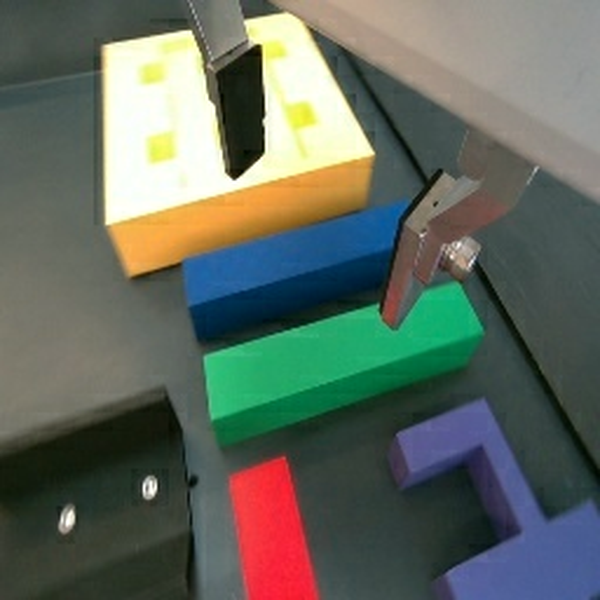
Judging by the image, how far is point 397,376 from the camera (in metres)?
0.27

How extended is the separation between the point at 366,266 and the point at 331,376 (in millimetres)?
91

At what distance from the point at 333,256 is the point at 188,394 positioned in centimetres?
13.9

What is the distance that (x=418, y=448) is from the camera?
0.759 feet

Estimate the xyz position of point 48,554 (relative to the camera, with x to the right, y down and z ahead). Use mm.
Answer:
(-149, 116, 220)

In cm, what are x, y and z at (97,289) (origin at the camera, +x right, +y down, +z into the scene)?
(-17.3, -0.7, 32.0)

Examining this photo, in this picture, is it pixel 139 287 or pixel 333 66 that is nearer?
pixel 139 287

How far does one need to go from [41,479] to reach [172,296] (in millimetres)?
136

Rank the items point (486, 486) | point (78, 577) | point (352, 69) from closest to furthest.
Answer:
point (78, 577) → point (486, 486) → point (352, 69)

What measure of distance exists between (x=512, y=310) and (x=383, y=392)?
12.7 centimetres

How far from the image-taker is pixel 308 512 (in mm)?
241

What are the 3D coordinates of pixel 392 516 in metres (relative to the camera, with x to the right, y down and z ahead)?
(0.066, 0.108, 0.241)

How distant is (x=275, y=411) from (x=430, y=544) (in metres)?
0.12

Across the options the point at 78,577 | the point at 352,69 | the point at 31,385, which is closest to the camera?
the point at 78,577

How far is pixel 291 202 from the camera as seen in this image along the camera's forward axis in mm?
332

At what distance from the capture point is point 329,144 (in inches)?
13.15

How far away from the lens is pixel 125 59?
0.40 m

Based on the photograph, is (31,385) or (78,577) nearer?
(78,577)

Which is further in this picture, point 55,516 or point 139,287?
point 139,287

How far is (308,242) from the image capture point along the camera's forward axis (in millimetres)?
301

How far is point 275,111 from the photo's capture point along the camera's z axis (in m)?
0.36

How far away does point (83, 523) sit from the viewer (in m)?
0.23

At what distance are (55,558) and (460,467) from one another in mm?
266
